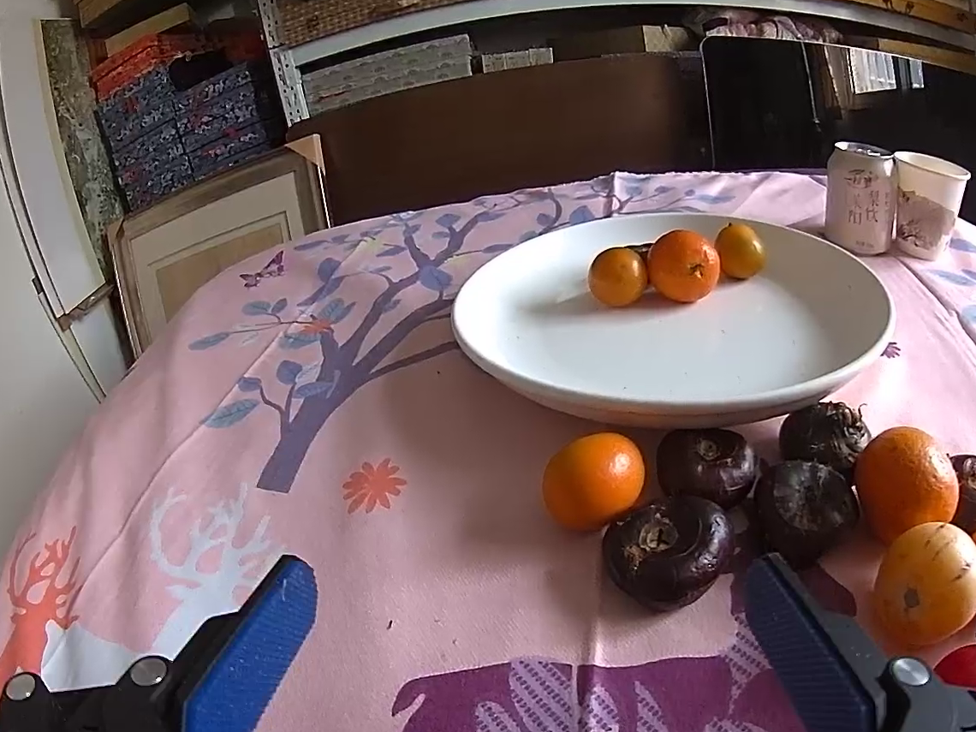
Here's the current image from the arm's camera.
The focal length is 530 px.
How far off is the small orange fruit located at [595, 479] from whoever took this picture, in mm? 186 millimetres
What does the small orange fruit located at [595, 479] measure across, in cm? 4 centimetres
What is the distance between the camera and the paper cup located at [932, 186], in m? 0.30 metres
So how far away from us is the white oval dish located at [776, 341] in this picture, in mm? 272 millimetres
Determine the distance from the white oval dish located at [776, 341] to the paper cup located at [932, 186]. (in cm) 24 centimetres
